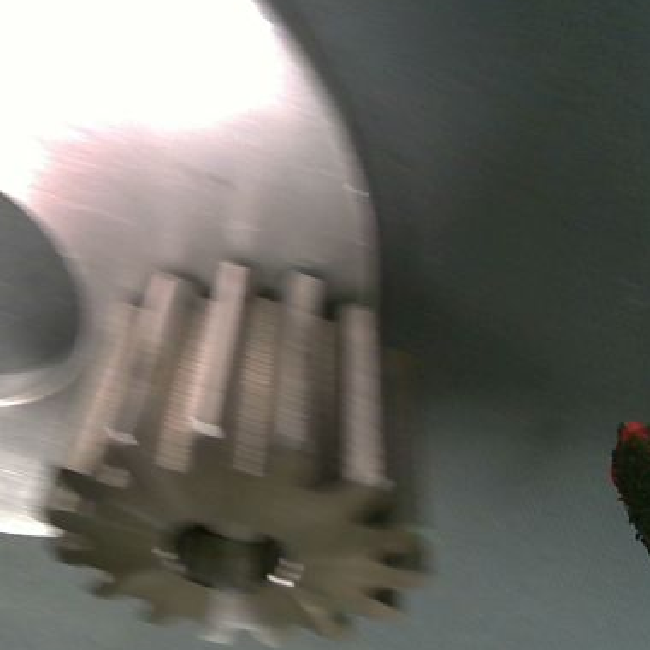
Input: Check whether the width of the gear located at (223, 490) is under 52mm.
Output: yes
